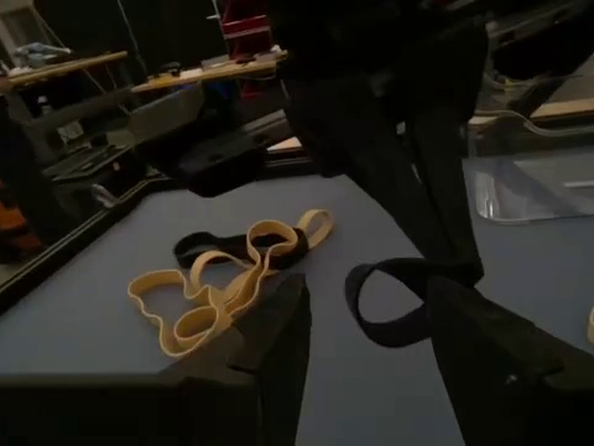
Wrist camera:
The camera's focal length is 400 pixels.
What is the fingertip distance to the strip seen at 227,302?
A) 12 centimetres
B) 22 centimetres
B) 22 centimetres
